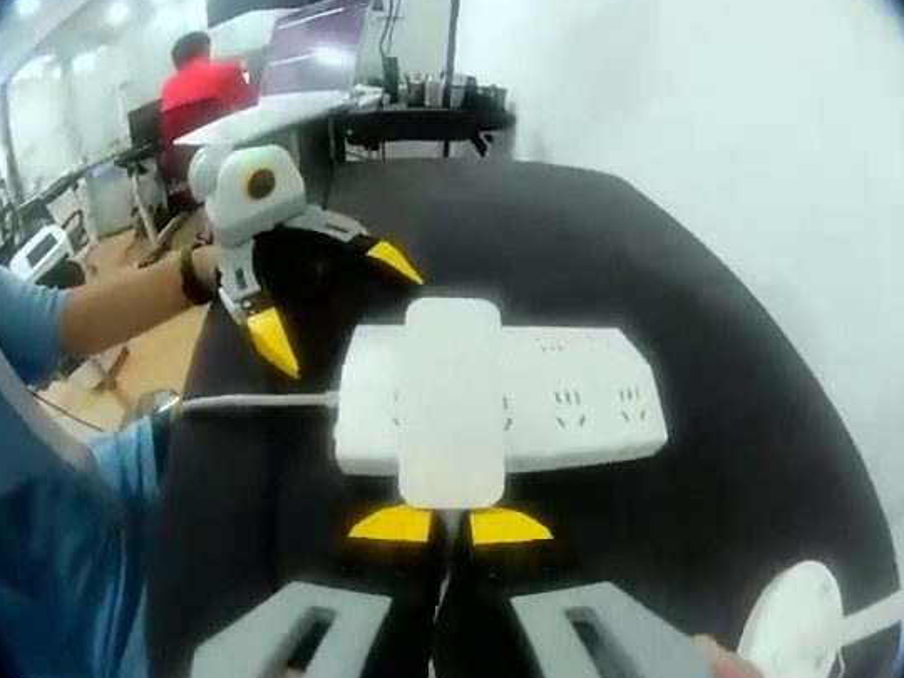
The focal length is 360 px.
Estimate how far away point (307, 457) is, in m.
0.19
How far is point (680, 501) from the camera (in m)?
0.18
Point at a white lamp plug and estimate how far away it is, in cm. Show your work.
Position in the image: (451, 400)
Opposite edges: (450, 298), (450, 509)
Size in the image = 509 - 298 = 211 px
Actual size ≈ 6.8 cm
Depth = focal length * actual size / size in the image = 360 * 6.8 / 211 = 11.6 cm
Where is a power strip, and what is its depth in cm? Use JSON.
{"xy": [583, 397], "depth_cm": 20.1}
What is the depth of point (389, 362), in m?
0.21
